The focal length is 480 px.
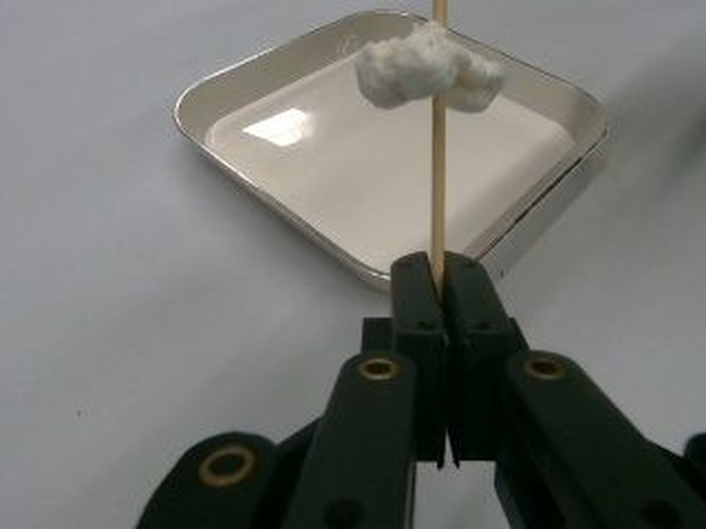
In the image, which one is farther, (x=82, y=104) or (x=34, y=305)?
(x=82, y=104)

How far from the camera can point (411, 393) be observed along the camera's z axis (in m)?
0.07

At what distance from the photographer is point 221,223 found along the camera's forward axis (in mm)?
190

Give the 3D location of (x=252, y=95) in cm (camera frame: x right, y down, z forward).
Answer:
(-4.8, -8.2, 23.5)

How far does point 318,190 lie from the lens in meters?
0.20

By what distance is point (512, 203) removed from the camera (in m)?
0.20

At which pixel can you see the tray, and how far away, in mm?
[248, 84], 232 mm

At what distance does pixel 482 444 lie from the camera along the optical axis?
0.251 ft

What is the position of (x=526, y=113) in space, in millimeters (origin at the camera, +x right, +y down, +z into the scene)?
(87, -76, 234)

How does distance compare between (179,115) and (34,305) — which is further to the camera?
(179,115)

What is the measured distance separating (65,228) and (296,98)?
118 millimetres

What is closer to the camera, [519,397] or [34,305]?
[519,397]

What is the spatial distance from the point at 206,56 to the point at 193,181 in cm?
10.3

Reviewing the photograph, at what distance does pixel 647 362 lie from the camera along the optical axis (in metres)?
0.15

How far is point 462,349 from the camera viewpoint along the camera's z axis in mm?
78

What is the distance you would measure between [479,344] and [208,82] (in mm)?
191

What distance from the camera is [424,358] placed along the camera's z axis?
79mm
